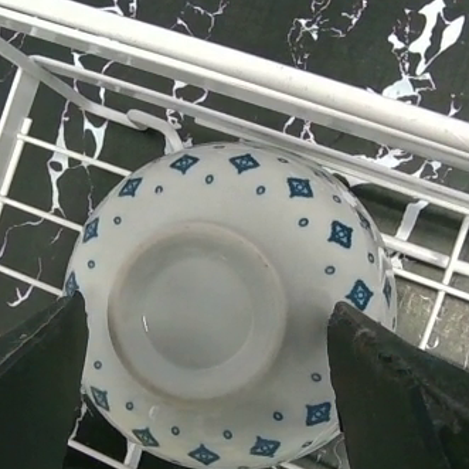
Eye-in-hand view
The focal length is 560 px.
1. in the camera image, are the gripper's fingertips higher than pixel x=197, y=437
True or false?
True.
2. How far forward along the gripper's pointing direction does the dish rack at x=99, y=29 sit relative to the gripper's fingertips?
Still 3cm.
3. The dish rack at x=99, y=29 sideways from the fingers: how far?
Should be 2cm left.
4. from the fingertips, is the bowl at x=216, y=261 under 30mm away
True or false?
True.
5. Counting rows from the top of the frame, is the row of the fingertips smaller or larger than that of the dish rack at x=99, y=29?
The row number is larger for the fingertips.
